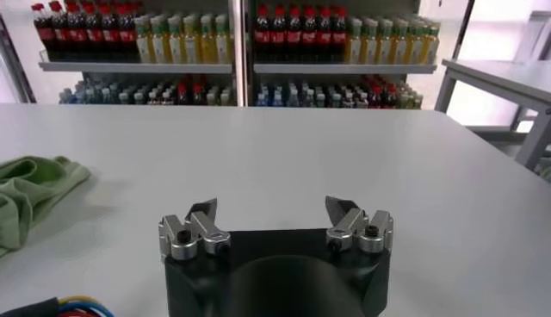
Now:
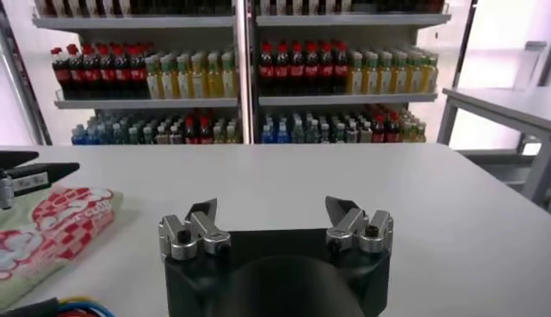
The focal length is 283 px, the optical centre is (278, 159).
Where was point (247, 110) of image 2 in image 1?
[241, 77]
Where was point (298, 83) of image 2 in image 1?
[294, 51]
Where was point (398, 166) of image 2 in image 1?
[393, 133]
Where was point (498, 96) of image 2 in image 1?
[498, 68]
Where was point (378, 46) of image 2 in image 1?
[379, 13]
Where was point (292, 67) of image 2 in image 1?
[289, 33]
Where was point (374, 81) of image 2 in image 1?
[373, 50]
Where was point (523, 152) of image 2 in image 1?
[517, 130]
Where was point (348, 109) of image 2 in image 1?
[344, 80]
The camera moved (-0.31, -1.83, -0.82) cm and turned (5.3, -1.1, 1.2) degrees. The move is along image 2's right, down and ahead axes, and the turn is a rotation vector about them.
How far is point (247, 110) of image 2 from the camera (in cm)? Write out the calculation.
Same point in image 1: (241, 77)
Lens distortion: small
With the camera's turn undone = (241, 77) rotated by (-5.3, 1.1, -1.2) degrees = (246, 106)
Shift in y = 106 - 110 = -4 px, too small to triangulate
Estimated depth ≈ 126.6 cm
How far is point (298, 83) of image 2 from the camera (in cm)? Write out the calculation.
Same point in image 1: (294, 51)
Lens distortion: small
With the camera's turn undone = (294, 51) rotated by (-5.3, 1.1, -1.2) degrees = (297, 80)
Shift in y = 80 - 83 = -3 px, too small to triangulate
Estimated depth ≈ 134.7 cm
